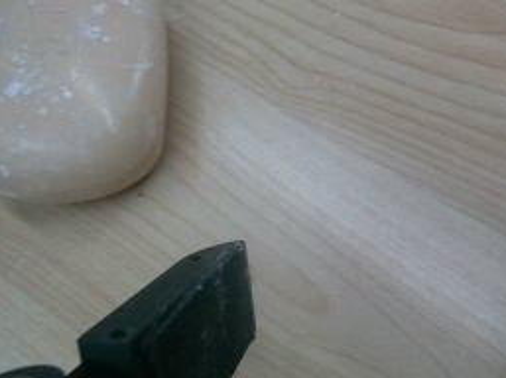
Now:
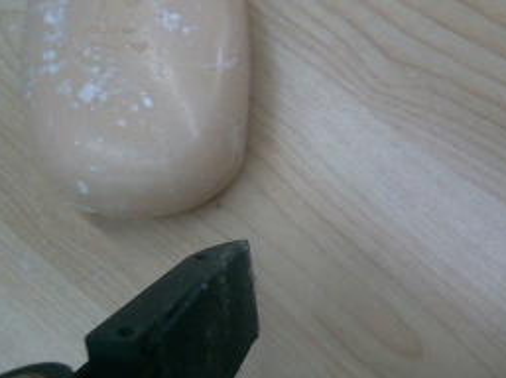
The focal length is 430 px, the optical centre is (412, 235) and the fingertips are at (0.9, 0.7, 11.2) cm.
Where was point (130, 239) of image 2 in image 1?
[55, 228]
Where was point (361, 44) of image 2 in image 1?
[272, 57]
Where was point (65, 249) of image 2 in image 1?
out of view
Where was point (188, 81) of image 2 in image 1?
[105, 78]
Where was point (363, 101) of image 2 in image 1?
[273, 101]
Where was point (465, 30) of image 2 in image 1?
[362, 42]
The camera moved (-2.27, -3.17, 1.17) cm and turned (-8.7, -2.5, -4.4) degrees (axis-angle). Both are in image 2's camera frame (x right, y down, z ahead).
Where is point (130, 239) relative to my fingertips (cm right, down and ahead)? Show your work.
Same point in image 1: (55, 228)
Lens distortion: small
Corrected for the turn = (55, 228) rotated by (8.7, 2.5, 4.4) degrees = (83, 137)
Parallax in y = 137 - 239 = -102 px
Pixels from centre = 137 - 235 = -98 px
Depth = (focal length * move down - pixels from centre * move ahead) / parallax = (430 * (-3.17) - (-98) * 1.17) / (-102) = (-1363.1 - (-114.66)) / (-102) = -1248.44 / (-102) = 12.2 cm
Right of the camera = (x - centre x) * depth / focal length = (130 - 412) * 12.2 / 430 = -8.0 cm
Down from the camera = (y - centre y) * depth / focal length = (239 - 235) * 12.2 / 430 = 0.1 cm
From the fingertips = (right, down, depth) - fingertips = (-8.0, 0.1, 12.2) - (0.9, 0.7, 11.2) = (-8.9, -0.6, 1.0) cm
Would closing now pinch that exact spot? no
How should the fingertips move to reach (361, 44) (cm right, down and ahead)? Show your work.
Same point in image 1: (272, 57)
Lens distortion: small
Corrected for the turn = (272, 57) rotated by (8.7, 2.5, 4.4) degrees = (300, -33)
Parallax in y = -33 - 44 = -77 px
Pixels from centre = -33 - 235 = -268 px
Depth = (focal length * move down - pixels from centre * move ahead) / parallax = (430 * (-3.17) - (-268) * 1.17) / (-77) = (-1363.1 - (-313.56)) / (-77) = -1049.54 / (-77) = 13.6 cm
Right of the camera = (x - centre x) * depth / focal length = (361 - 412) * 13.6 / 430 = -1.6 cm
Down from the camera = (y - centre y) * depth / focal length = (44 - 235) * 13.6 / 430 = -6.0 cm
From the fingertips = (right, down, depth) - fingertips = (-1.6, -6.0, 13.6) - (0.9, 0.7, 11.2) = (-2.5, -6.7, 2.4) cm
Would closing now pinch that exact spot? no
